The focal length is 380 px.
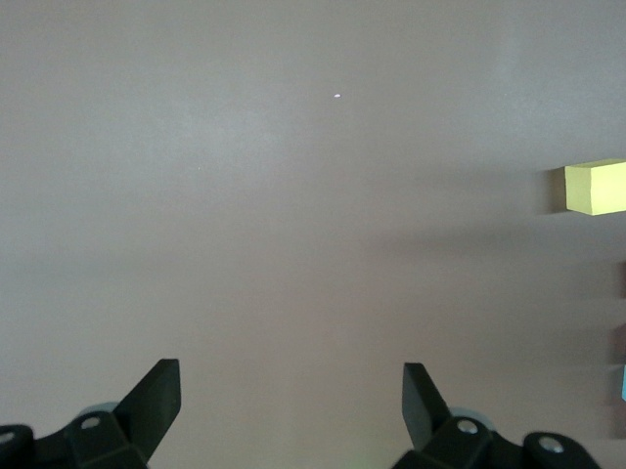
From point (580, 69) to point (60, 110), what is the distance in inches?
29.76

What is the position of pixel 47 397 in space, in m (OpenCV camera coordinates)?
(-0.496, 0.293, 0.694)

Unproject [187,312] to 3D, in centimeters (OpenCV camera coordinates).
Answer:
(-21.7, 12.4, 63.6)

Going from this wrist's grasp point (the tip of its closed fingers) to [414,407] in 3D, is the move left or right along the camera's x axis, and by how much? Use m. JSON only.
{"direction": "right", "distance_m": 0.046}

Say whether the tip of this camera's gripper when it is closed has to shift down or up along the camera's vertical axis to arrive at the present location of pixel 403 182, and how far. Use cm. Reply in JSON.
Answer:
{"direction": "up", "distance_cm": 14.6}

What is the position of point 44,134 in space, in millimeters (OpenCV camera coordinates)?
(-423, -163, 585)

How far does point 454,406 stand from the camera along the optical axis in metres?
0.64

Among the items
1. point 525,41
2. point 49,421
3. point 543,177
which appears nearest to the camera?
point 525,41

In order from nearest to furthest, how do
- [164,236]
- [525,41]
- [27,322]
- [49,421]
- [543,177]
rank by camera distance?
[525,41] < [543,177] < [164,236] < [27,322] < [49,421]

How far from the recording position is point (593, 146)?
533mm

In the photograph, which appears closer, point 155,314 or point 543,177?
point 543,177

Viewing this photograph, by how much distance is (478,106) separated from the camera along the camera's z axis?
1.746 feet

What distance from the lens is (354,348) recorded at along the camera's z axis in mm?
629

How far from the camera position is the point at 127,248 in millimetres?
618

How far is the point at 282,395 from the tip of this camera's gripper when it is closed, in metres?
0.54

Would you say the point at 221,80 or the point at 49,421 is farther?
the point at 49,421

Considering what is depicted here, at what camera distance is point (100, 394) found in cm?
68.5

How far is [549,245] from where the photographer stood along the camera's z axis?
0.57 metres

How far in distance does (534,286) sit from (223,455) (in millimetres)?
617

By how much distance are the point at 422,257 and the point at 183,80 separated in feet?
1.46

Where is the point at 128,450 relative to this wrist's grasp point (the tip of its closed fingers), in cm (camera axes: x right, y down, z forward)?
(-3.2, -1.4, -7.9)

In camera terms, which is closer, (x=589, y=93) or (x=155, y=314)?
(x=589, y=93)

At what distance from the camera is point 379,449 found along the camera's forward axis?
0.67 m

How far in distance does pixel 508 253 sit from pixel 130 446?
0.59m

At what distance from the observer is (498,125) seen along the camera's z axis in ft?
1.76

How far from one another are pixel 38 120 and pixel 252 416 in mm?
599

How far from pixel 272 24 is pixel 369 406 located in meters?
0.62
